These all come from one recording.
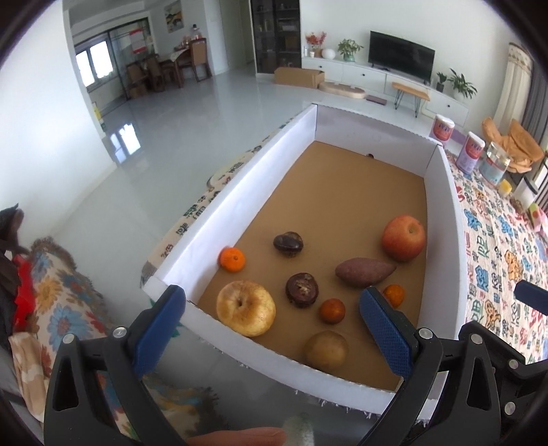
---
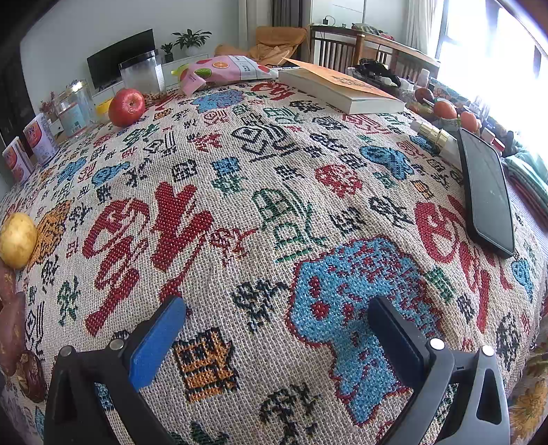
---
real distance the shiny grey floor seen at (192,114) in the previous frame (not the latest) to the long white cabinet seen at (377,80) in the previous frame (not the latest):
236.4 centimetres.
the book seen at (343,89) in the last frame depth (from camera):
26.3 centimetres.
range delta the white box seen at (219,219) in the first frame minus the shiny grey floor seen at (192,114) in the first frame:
-182.9 centimetres.
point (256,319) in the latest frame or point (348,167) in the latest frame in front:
Point (256,319) in the latest frame.
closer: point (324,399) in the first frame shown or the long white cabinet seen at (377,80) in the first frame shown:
Point (324,399) in the first frame shown.
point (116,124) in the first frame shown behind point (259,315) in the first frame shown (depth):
217.2 centimetres.
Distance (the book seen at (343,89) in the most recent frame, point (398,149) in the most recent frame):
13.0 centimetres.
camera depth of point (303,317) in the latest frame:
10.6 centimetres.
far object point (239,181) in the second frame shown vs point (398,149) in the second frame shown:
Point (398,149) in the second frame shown.
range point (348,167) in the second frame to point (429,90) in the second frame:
61.1 centimetres.
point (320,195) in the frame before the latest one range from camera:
37.6 centimetres.
